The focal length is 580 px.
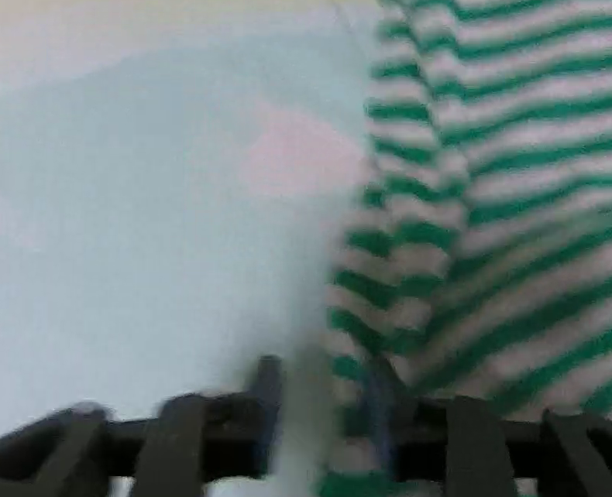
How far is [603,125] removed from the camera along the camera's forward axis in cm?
22.2

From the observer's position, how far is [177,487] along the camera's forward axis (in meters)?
0.073

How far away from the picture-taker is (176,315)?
0.662ft

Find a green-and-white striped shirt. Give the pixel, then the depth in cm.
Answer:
[602, 86], 22.7 cm

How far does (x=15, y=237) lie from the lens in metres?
0.221

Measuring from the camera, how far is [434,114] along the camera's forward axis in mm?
227

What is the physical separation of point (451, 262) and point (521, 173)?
0.049 metres

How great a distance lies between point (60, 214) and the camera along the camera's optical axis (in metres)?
0.225

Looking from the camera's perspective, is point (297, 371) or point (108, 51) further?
point (108, 51)

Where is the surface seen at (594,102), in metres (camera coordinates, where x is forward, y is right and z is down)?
(0.226, 0.126, -0.064)

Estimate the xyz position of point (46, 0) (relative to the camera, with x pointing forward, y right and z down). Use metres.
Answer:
(0.296, -0.156, -0.146)

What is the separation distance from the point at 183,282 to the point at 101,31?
0.520ft

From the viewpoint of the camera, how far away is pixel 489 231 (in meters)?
0.207

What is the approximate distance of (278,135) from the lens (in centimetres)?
23.9

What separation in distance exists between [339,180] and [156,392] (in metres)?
0.106

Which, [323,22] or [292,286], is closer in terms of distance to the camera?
[292,286]

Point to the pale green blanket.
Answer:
(122,147)

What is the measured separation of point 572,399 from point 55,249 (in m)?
0.201

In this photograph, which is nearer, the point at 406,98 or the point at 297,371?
the point at 297,371
